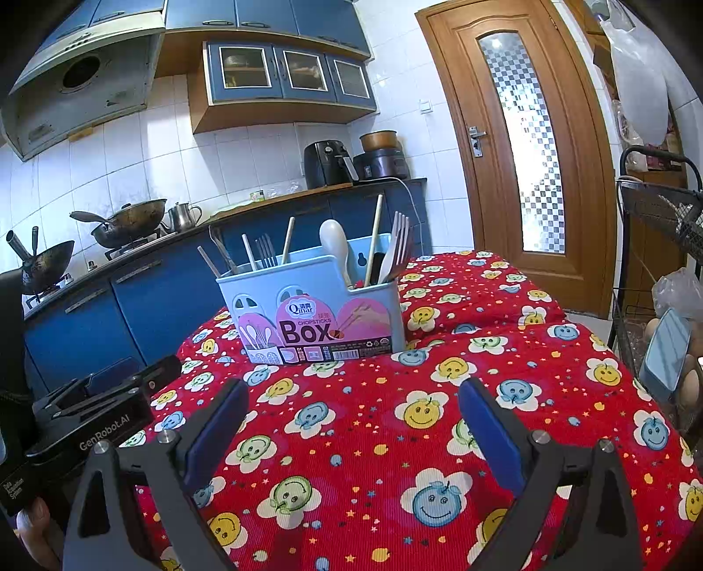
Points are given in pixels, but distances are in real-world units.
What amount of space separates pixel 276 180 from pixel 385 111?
84.4cm

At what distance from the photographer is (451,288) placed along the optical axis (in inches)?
14.38

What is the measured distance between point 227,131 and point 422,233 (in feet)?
4.16

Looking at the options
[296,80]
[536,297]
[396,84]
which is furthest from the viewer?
[396,84]

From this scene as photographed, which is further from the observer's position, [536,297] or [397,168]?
[397,168]

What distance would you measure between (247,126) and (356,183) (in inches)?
29.57

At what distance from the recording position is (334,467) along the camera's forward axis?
0.495 feet

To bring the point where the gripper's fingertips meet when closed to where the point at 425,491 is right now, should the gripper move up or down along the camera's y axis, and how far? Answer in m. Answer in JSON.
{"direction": "down", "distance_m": 0.067}

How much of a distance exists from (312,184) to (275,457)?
1378 mm

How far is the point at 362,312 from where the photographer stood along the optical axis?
0.827ft

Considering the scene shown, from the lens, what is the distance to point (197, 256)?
2.308 ft

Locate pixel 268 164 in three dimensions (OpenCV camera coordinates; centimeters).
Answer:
(-46.9, -78.4, 130.5)

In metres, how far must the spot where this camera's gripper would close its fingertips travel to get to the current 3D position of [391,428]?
0.07

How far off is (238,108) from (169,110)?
1.340ft

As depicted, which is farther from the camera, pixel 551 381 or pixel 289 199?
pixel 289 199

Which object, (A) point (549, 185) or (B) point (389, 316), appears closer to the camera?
(B) point (389, 316)

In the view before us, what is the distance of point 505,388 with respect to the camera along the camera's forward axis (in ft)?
0.57

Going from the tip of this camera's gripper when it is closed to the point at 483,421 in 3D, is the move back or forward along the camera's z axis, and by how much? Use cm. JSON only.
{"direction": "back", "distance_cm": 5.0}

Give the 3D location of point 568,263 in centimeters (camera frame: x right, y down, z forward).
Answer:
(114.7, -22.2, 107.7)

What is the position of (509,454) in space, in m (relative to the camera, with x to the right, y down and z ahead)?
(0.046, 0.044, 0.061)

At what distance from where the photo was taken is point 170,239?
0.62m

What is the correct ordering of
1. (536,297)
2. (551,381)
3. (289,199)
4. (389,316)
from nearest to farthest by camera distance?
(551,381) < (389,316) < (536,297) < (289,199)

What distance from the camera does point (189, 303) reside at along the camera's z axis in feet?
2.31

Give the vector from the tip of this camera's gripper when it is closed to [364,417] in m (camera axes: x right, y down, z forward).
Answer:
(0.008, 0.047, 0.059)

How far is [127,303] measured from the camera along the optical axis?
0.56 meters

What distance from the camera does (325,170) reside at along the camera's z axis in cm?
122.0

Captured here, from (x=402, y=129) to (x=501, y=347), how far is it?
1.65 metres
